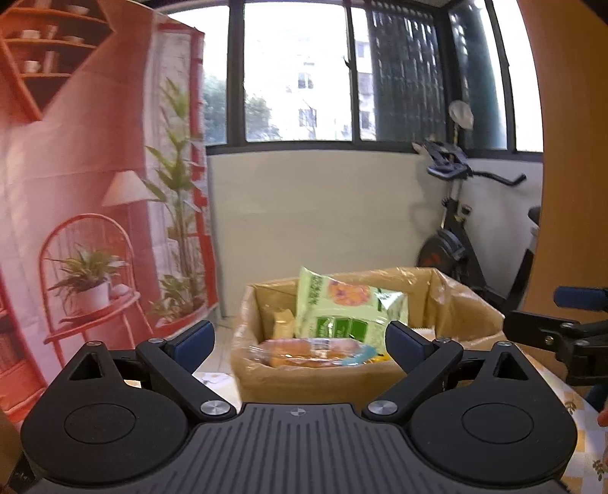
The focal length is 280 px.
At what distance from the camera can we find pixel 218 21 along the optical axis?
1347mm

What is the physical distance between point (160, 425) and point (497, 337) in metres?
0.295

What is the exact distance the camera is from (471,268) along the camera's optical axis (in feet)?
3.911

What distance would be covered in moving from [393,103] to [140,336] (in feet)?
6.437

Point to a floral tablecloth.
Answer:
[585,418]

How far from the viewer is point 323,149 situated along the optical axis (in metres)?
1.604

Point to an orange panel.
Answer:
[570, 152]

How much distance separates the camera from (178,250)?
1.185 meters

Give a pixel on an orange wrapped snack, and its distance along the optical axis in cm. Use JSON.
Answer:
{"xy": [304, 348], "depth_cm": 24.3}

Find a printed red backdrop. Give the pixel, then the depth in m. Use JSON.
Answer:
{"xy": [95, 190], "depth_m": 0.762}

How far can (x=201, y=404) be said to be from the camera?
0.061 meters

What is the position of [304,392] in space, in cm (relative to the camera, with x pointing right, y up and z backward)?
(0.5, -11.1, -21.4)

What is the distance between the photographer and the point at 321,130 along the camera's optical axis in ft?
5.353

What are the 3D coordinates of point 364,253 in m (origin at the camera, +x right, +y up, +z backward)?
(0.407, 0.020, -1.714)

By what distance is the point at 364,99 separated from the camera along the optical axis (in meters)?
1.608

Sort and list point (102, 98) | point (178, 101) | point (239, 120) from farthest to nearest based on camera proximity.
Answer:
point (239, 120) → point (178, 101) → point (102, 98)

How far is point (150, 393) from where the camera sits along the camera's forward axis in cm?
6.0

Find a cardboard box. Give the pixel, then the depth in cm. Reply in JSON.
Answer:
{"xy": [304, 380], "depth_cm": 21.1}

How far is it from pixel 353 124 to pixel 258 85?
2.113 feet

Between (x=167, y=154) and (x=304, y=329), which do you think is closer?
(x=304, y=329)

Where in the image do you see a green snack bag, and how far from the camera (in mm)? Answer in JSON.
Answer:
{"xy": [342, 308], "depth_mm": 328}

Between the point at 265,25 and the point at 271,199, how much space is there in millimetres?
1204

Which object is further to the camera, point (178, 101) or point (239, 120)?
point (239, 120)
